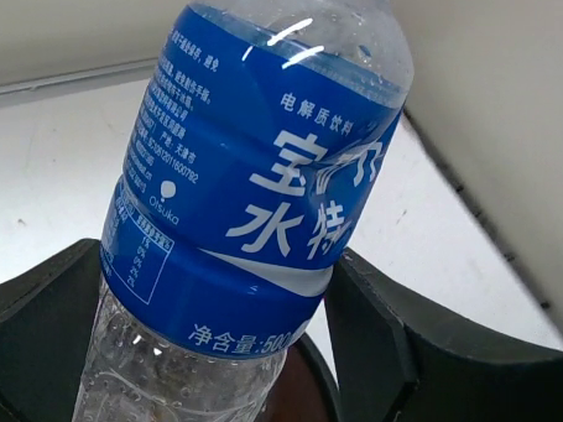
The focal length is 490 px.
Q1. What's the camera's distance to the spot at pixel 259,319, in mm? No need to be exact. Number only.
A1. 112

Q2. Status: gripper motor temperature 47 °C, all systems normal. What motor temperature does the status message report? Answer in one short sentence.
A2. The gripper motor temperature is 47 °C.

Q3. closer one? the spot at pixel 119,324 / the spot at pixel 115,147
A3. spot at pixel 119,324

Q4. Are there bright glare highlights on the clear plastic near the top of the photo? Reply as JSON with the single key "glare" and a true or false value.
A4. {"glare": true}

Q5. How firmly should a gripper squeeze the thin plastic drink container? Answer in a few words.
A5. Gently, to avoid crushing it.

Q6. between the spot at pixel 350,260 and the bottle at 251,182 which is further from camera
A6. spot at pixel 350,260

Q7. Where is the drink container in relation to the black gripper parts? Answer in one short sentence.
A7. The drink container is between the black gripper parts.

